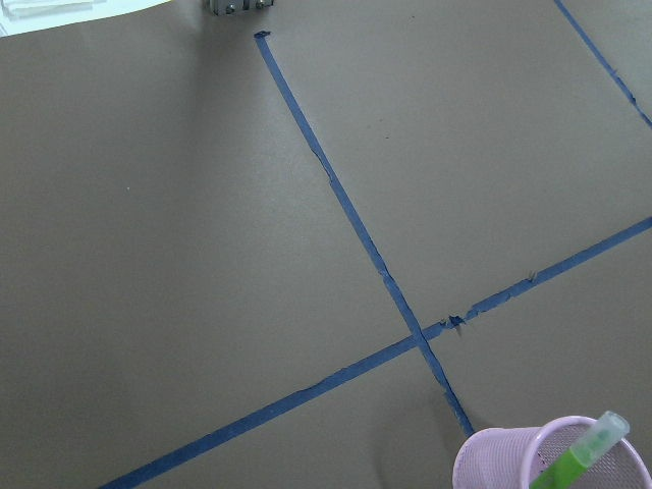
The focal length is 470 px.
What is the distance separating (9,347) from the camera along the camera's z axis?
0.332 meters

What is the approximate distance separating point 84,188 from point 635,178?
1.800 ft

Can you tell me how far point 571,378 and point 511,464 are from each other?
15.1 cm

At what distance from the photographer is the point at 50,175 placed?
15.16 inches

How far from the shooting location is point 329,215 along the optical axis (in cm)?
42.2

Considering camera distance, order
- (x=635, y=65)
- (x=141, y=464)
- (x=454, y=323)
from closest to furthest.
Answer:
1. (x=141, y=464)
2. (x=454, y=323)
3. (x=635, y=65)

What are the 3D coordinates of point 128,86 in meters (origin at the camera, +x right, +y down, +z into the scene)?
(-0.180, -0.147, 0.431)

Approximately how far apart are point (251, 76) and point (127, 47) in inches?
4.62

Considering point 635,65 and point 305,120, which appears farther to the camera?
point 635,65

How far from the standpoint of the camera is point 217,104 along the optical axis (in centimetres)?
44.3

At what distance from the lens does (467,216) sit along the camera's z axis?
0.451 m

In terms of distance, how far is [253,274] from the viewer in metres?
0.387

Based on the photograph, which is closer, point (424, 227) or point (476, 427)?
point (476, 427)

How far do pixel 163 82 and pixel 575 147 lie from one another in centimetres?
42.9

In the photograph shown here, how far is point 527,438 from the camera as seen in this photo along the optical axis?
0.298m

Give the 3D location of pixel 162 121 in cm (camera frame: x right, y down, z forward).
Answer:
(-14.7, -11.2, 42.4)

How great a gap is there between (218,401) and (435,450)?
168 mm

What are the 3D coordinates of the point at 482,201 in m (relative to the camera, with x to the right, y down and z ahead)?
(0.152, -0.045, 0.461)

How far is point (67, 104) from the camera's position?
412 mm

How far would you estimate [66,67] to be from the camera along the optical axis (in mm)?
426

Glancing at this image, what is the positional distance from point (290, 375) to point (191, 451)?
8.7 centimetres

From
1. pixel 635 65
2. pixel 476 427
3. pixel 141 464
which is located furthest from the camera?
pixel 635 65

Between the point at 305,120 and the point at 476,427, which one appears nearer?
the point at 476,427
